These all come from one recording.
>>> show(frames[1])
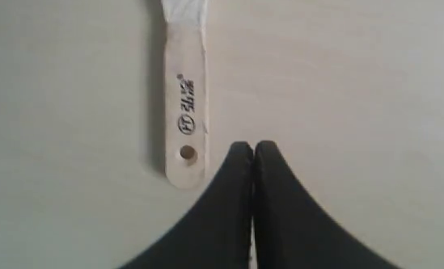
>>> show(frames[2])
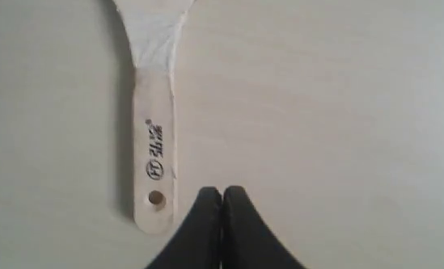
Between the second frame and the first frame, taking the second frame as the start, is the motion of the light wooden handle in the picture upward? Yes.
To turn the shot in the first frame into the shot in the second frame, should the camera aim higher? Yes.
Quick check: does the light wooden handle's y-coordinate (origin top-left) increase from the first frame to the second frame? Yes.
